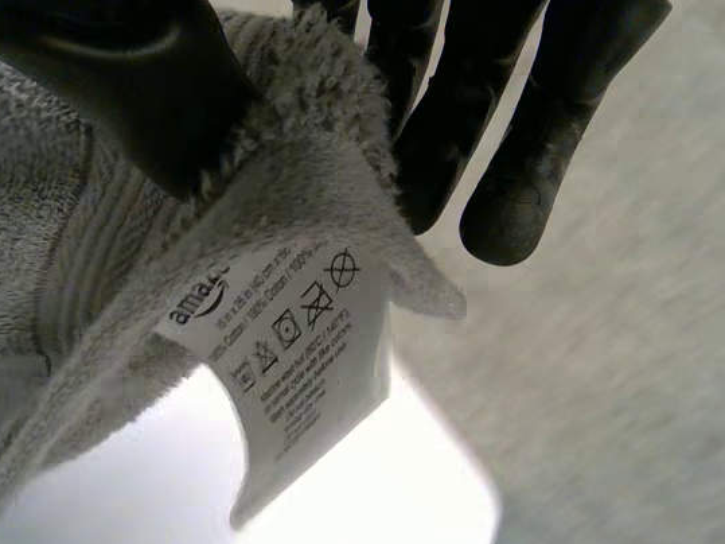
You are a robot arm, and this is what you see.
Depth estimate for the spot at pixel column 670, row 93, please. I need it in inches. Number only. 24.1
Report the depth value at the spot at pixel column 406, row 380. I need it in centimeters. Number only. 79.1
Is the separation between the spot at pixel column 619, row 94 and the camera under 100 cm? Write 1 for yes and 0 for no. 1
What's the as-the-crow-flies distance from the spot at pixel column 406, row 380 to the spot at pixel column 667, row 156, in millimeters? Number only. 442
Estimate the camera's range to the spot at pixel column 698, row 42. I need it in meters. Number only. 0.595
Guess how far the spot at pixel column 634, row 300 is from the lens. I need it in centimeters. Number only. 66.7
